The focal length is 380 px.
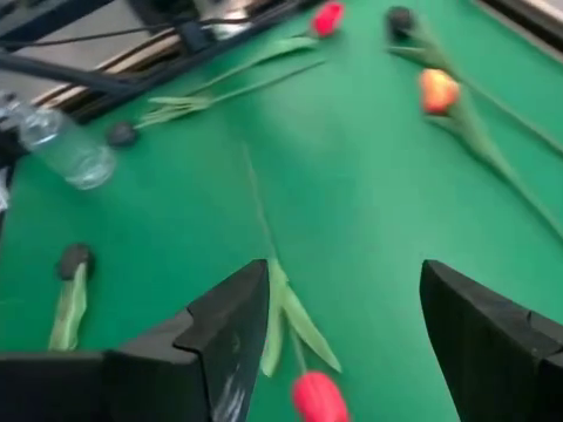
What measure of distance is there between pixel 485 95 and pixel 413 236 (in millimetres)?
190

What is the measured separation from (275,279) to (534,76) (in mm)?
350

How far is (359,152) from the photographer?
41.4cm

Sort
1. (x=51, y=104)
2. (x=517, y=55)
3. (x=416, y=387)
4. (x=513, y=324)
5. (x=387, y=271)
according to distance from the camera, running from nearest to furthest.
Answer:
(x=513, y=324)
(x=416, y=387)
(x=387, y=271)
(x=517, y=55)
(x=51, y=104)

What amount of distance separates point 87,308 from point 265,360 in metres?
0.223

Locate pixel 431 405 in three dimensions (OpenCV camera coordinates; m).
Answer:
(0.107, 0.139, 0.259)

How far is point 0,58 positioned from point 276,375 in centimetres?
57.8

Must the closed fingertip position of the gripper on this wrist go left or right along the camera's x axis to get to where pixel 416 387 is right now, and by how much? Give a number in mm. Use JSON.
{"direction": "right", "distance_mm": 81}

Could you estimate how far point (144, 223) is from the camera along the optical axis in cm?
47.0

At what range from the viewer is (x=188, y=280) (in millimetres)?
399

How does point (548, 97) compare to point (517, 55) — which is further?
point (517, 55)

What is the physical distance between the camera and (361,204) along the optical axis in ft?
1.230

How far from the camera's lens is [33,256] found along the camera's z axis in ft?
1.666

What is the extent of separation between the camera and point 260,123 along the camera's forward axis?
50.0 centimetres

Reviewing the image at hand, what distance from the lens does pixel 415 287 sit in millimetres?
309

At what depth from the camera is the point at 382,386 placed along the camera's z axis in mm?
278

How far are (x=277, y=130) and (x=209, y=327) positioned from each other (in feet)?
1.416

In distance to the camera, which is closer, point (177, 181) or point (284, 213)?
point (284, 213)

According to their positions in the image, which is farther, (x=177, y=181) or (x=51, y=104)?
(x=51, y=104)

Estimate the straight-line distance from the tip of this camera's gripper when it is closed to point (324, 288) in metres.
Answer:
0.238

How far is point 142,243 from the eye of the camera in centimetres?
45.2

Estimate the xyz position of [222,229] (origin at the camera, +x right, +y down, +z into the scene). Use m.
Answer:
(-0.064, 0.020, 0.422)

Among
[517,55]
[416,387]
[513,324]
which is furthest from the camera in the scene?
[517,55]

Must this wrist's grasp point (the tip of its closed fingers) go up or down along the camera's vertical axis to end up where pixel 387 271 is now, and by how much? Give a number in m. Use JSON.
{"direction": "down", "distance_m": 0.034}

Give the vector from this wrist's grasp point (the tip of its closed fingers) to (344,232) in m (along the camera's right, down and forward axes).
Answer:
(0.042, 0.002, 0.256)

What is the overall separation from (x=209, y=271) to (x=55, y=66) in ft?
1.402

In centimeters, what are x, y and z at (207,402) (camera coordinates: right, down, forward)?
(-1.2, 3.1, 6.1)
